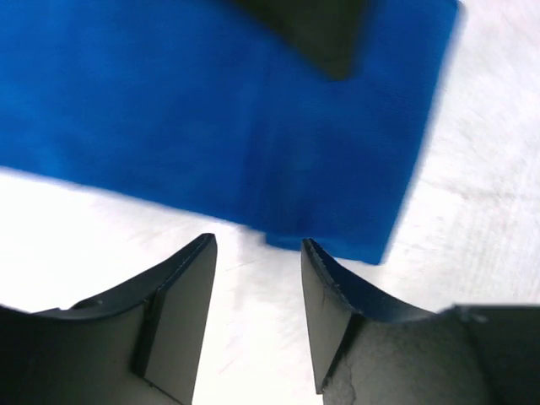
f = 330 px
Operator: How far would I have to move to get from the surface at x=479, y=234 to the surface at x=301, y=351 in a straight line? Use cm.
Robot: Roughly 15.0 cm
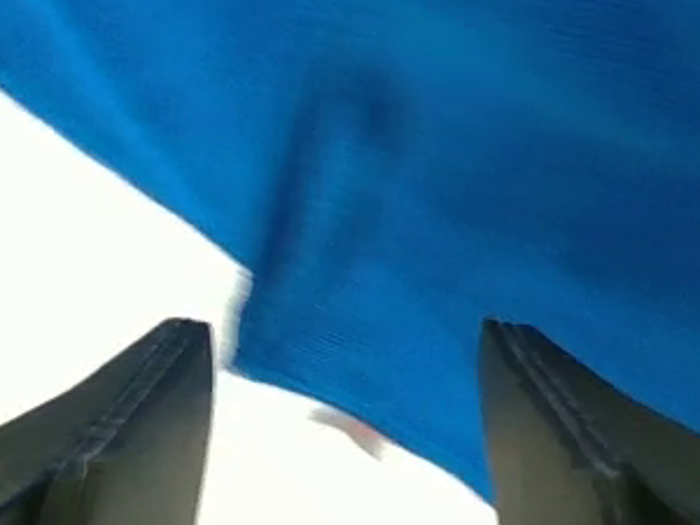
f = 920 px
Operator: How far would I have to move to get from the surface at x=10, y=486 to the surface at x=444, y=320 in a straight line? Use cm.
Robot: Roughly 13.3 cm
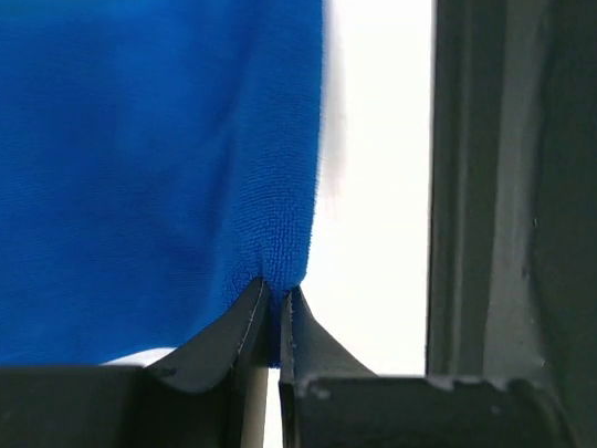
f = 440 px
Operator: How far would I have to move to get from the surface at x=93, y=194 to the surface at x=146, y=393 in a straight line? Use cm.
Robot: Roughly 17.1 cm
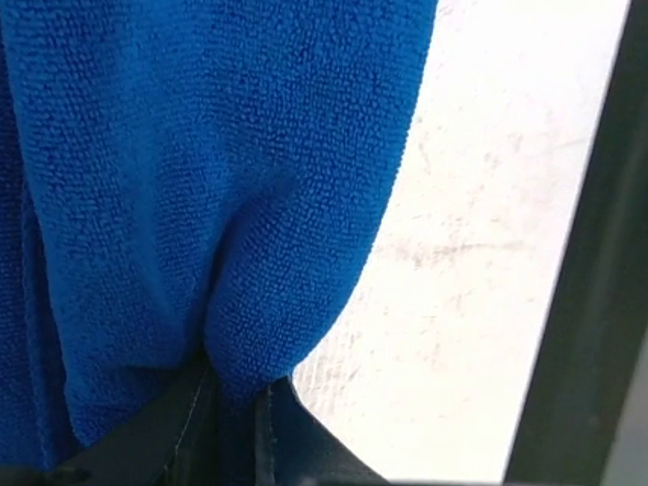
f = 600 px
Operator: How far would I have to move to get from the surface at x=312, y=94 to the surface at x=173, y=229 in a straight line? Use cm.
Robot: Roughly 3.7 cm
